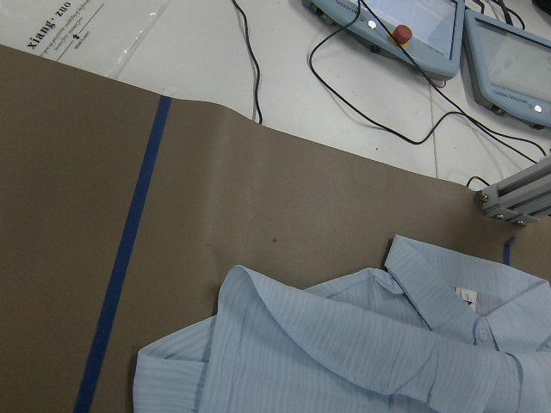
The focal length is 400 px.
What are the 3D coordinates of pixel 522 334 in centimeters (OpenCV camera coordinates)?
(25.8, 13.2, 41.8)

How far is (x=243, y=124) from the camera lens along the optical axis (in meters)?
0.390

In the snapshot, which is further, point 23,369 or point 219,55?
point 219,55

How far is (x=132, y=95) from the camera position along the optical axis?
0.360 m

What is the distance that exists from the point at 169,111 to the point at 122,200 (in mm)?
97

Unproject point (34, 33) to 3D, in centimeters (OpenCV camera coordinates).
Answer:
(-27.6, -20.2, 45.6)

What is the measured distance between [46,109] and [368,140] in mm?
418

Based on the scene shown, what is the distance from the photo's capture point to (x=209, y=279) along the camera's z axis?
32.5 centimetres

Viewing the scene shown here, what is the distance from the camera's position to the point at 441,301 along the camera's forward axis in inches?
15.61

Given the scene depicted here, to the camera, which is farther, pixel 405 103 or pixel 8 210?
pixel 405 103

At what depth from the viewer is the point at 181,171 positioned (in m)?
0.350

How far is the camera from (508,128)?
72.4 centimetres

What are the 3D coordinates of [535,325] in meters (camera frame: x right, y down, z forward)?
(0.278, 0.126, 0.428)

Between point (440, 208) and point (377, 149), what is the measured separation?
0.174 meters

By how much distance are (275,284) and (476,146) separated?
0.507 meters

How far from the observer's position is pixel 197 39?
0.544 metres

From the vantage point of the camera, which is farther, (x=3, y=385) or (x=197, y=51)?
(x=197, y=51)

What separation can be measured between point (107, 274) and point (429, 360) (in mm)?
291

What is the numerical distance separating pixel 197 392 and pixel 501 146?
655 millimetres

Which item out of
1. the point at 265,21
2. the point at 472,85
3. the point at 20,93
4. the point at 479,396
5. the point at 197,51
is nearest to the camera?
the point at 20,93

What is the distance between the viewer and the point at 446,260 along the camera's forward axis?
42.0 centimetres

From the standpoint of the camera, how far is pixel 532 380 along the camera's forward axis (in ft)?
1.315

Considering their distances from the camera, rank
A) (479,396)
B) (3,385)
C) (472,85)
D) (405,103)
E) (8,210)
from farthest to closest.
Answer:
1. (472,85)
2. (405,103)
3. (479,396)
4. (8,210)
5. (3,385)
